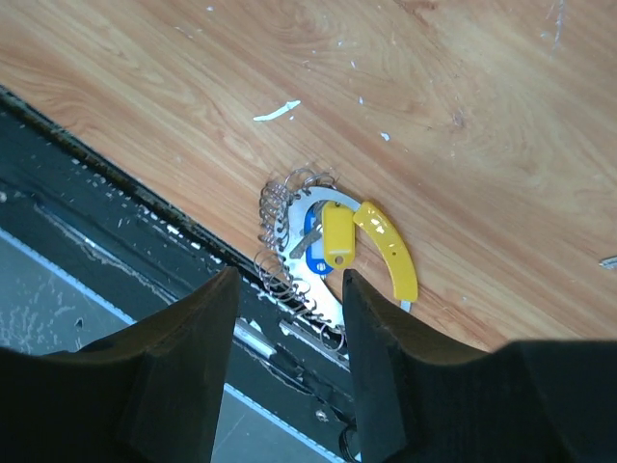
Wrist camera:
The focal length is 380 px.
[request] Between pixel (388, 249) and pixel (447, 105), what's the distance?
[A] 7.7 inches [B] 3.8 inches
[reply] B
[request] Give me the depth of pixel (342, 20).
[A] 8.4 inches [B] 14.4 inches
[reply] A
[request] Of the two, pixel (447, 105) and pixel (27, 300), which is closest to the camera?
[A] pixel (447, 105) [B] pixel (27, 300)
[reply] A
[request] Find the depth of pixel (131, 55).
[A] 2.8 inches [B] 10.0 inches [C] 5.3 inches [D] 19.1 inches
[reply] B
